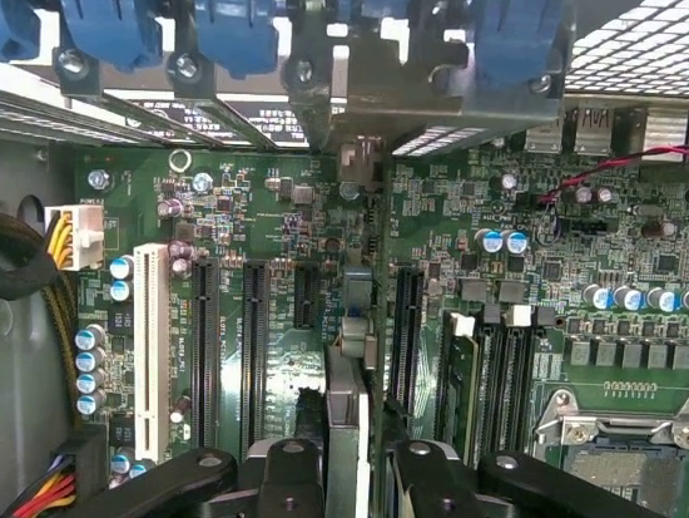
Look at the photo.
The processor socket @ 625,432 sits 20.8 centimeters from the camera.
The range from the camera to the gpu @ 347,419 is 13.3 centimeters.
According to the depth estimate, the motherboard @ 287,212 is 19.6 centimeters from the camera.
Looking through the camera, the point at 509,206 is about 19.7 centimeters away.
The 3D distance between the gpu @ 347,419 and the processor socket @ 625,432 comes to 14.1 centimeters.
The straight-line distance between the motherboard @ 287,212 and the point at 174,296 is 5.7 centimeters.
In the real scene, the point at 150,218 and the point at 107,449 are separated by 9.8 centimeters, point to point.
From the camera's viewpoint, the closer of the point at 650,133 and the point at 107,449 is the point at 650,133.
